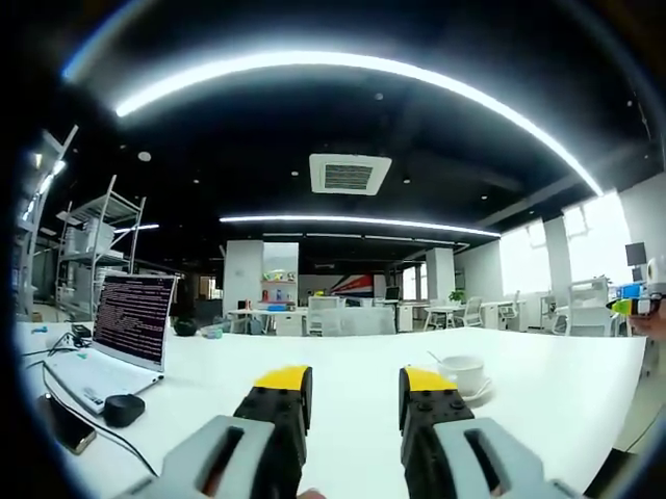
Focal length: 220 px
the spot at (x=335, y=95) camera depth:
1.55 metres
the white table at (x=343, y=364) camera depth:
0.64 metres
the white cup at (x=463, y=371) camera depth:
0.33 metres
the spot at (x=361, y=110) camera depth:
1.76 metres
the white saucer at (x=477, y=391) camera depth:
0.33 metres
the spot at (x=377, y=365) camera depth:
0.63 metres
